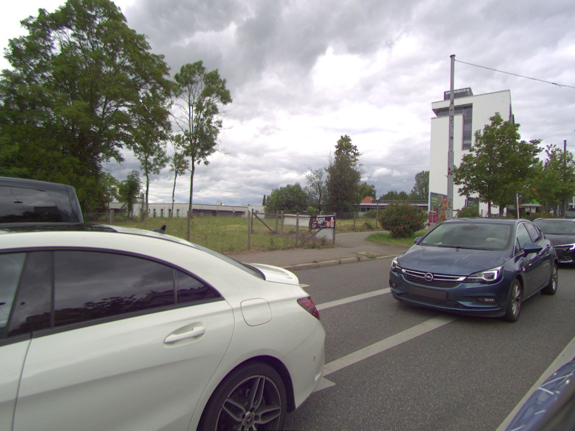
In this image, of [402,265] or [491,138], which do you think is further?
[491,138]

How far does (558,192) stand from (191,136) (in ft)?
149

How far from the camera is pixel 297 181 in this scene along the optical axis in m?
57.9

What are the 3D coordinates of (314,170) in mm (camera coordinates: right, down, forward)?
(4530, -7243, 60285)

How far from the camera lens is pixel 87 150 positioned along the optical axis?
24.5 meters

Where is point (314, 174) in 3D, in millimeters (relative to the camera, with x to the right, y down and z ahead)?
(4513, -6710, 60249)

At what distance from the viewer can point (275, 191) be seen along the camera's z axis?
185 ft

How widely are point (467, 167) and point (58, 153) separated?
2870 cm

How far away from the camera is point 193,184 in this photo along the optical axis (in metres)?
32.7

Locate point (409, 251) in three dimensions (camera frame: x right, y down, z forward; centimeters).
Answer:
(202, 57, 609)

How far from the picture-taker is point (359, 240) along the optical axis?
1764 centimetres

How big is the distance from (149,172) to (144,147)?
28.6ft

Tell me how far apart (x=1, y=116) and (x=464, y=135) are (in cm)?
7506

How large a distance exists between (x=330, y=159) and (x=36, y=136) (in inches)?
1852

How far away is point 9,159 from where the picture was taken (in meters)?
19.0

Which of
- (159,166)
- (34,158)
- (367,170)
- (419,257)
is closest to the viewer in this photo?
(419,257)

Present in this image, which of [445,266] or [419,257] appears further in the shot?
[419,257]

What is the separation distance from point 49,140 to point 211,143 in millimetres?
13214

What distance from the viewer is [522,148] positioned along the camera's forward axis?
2589 centimetres

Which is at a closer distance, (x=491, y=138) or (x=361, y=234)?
(x=361, y=234)

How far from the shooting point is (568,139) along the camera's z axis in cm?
4924

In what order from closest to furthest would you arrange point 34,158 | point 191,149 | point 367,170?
point 34,158 → point 191,149 → point 367,170

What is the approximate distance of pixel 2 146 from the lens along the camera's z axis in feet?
60.9
